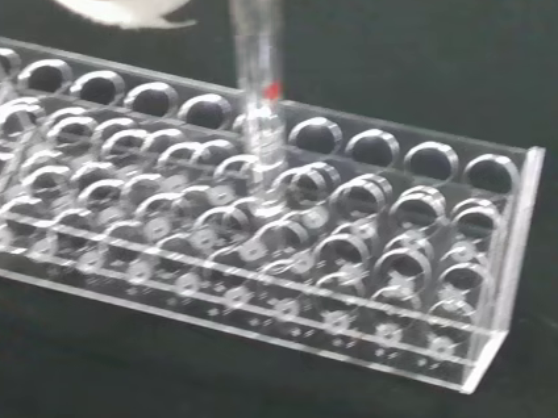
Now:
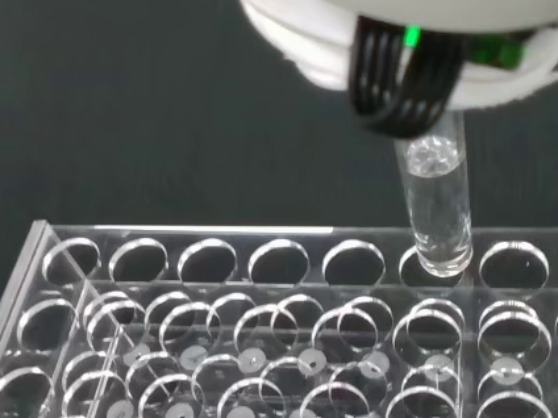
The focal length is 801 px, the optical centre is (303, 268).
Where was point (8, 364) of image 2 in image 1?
out of view
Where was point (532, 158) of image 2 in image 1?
[386, 59]
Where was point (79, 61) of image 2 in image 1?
out of view
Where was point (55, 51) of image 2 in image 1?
out of view
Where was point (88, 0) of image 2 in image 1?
out of view
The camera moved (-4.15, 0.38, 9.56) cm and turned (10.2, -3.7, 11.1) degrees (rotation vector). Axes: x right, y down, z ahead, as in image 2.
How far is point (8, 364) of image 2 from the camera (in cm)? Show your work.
Same point in image 1: out of view, so can't triangulate
Depth ≈ 25.5 cm
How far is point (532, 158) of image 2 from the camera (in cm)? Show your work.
Same point in image 1: (386, 59)
Lens distortion: small
Without the rotation = (386, 59) rotated by (-10.2, 3.7, -11.1) degrees = (408, 188)
Parallax in x = 408 - 532 = -124 px
Pixels from centre = 408 - 303 = 105 px
Depth = (focal length × move right - pixels from centre × move ahead) / parallax = (801 × (-4.15) - 105 × 9.56) / (-124) = (-3324.15 - 1003.8) / (-124) = -4327.95 / (-124) = 34.9 cm
